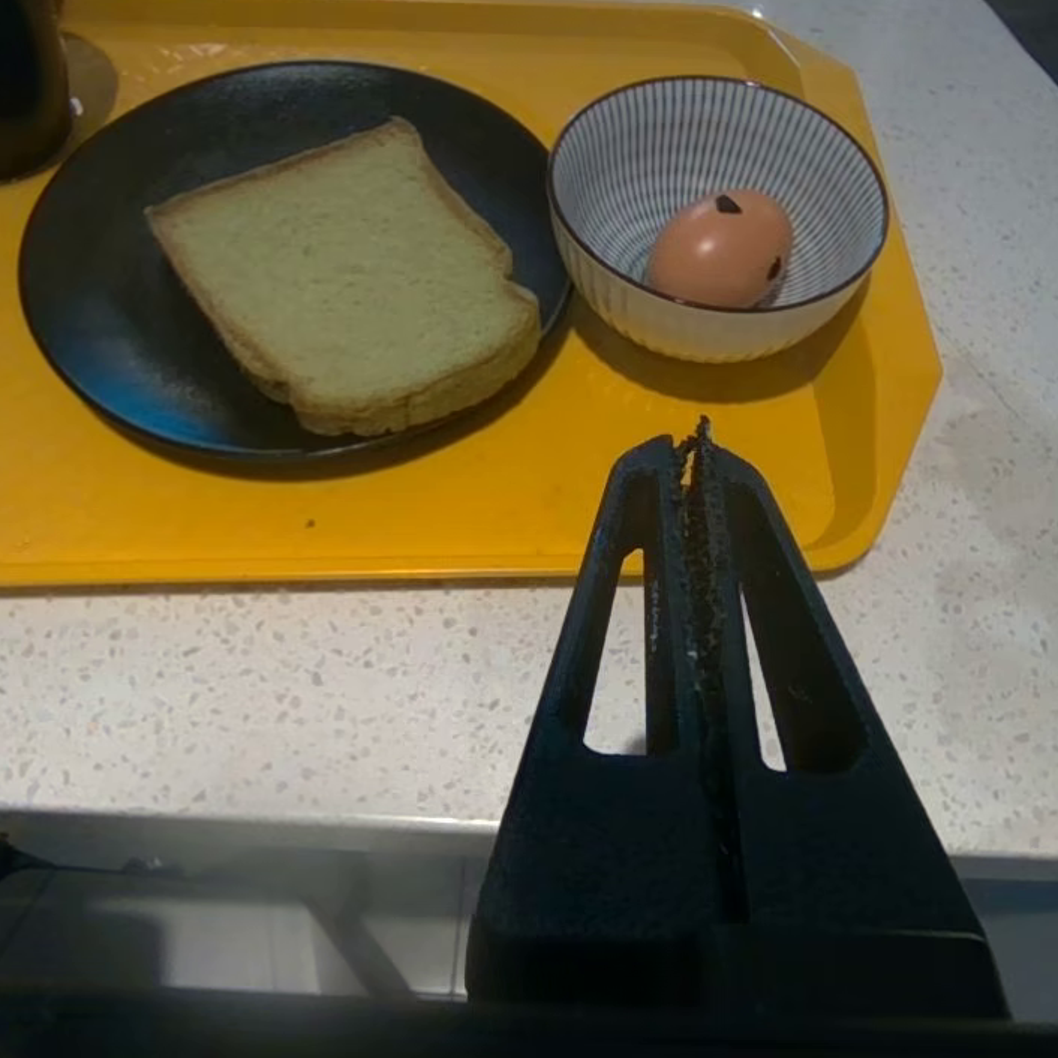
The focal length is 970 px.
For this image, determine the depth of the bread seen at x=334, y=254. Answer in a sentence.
The estimated depth of the bread seen at x=334, y=254 from the camera is 12.9 in.
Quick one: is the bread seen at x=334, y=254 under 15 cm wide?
Yes.
